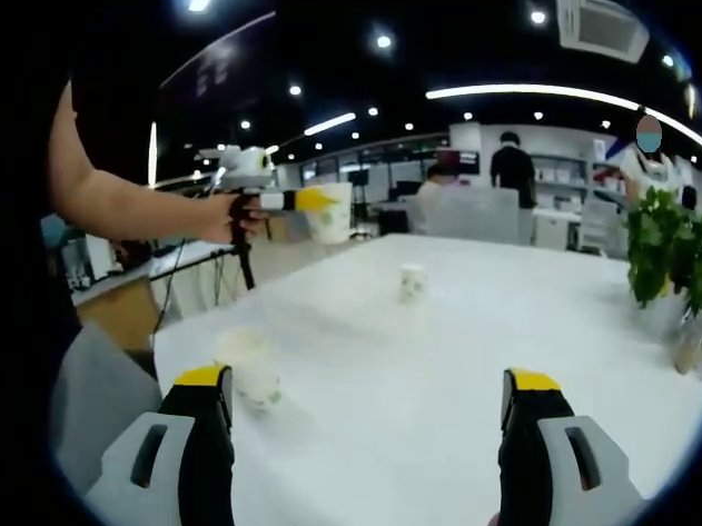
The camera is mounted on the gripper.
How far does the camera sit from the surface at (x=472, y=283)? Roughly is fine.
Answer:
0.56 m
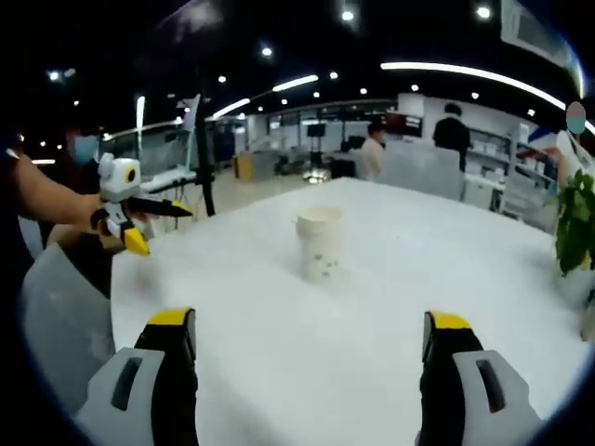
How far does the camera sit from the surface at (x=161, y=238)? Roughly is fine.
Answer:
0.45 m
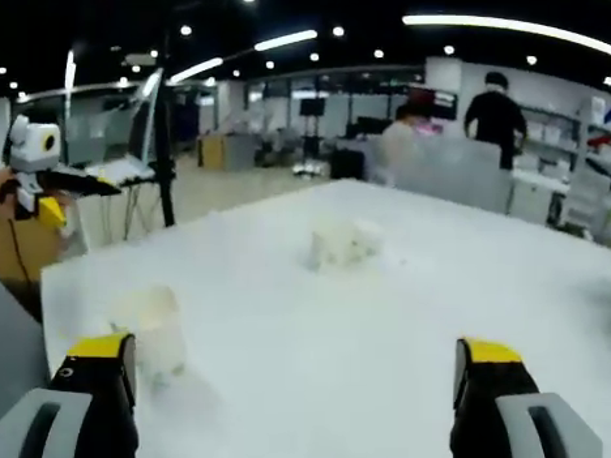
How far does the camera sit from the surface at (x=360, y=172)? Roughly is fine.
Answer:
4.37 m
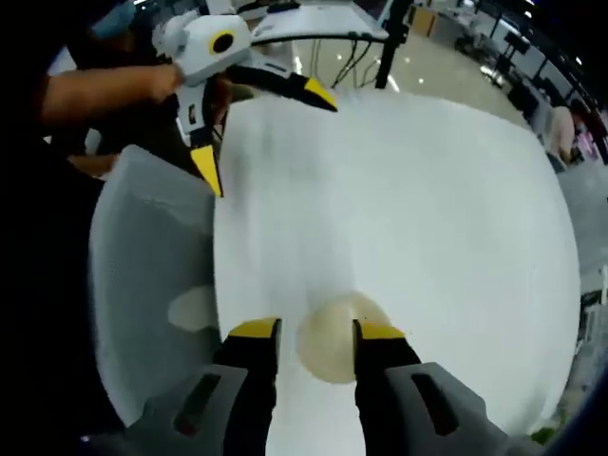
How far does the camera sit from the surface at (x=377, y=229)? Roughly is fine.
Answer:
0.27 m
